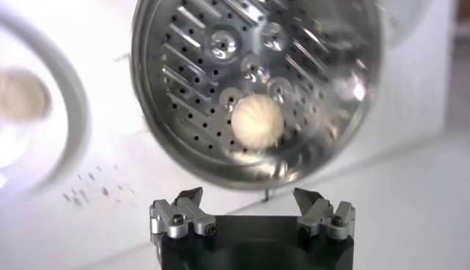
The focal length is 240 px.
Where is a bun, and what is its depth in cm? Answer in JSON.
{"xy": [255, 121], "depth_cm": 34.7}
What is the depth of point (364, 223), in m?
0.420
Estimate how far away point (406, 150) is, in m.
0.521
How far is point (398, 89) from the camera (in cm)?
67.2
